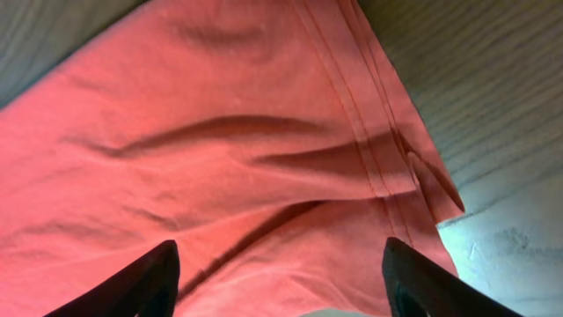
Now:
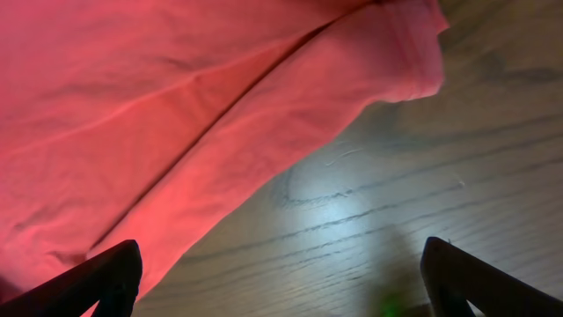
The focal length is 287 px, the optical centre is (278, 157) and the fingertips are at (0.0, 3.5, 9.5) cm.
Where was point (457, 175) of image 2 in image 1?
out of view
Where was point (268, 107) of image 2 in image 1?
[266, 271]
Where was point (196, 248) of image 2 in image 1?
out of view
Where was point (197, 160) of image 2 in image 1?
[195, 306]
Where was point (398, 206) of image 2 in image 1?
out of view
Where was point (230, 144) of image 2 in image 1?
[227, 296]
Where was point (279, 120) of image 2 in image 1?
[278, 280]
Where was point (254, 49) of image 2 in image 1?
[243, 211]
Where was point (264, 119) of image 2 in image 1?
[262, 278]
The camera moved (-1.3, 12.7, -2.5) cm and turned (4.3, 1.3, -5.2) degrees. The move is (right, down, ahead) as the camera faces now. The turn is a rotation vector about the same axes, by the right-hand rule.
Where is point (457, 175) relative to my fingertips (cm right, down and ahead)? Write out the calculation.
Match in image 1: out of view, so can't triangulate
Depth by eye ≈ 20.1 cm
Right of the camera ≈ 12.7 cm
Down from the camera ≈ 1.3 cm
Offset = (right, down, depth) − fingertips = (12.7, 1.3, 20.1) − (0.0, 3.5, 9.5) = (12.7, -2.2, 10.6) cm
Between the fingers? no
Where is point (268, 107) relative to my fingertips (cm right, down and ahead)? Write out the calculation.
Match in image 1: (266, 271)
Lens distortion: small
With the camera's turn undone = (266, 271) rotated by (-4.3, -1.3, 5.2) degrees = (247, 295)
Parallax in y = 295 − 107 = 188 px
Pixels from centre = 295 − 157 = 138 px
Depth = (focal length × move down − pixels from centre × move ahead) / parallax = (287 × 12.7 − 138 × (-2.5)) / 188 = (3644.9 − (-345)) / 188 = 3989.9 / 188 = 21.2 cm
Right of the camera = (x − centre x) × depth / focal length = (268 − 278) × 21.2 / 287 = -0.7 cm
Down from the camera = (y − centre y) × depth / focal length = (107 − 157) × 21.2 / 287 = -3.7 cm
Offset = (right, down, depth) − fingertips = (-0.7, -3.7, 21.2) − (0.0, 3.5, 9.5) = (-0.7, -7.2, 11.7) cm
Between the fingers? no
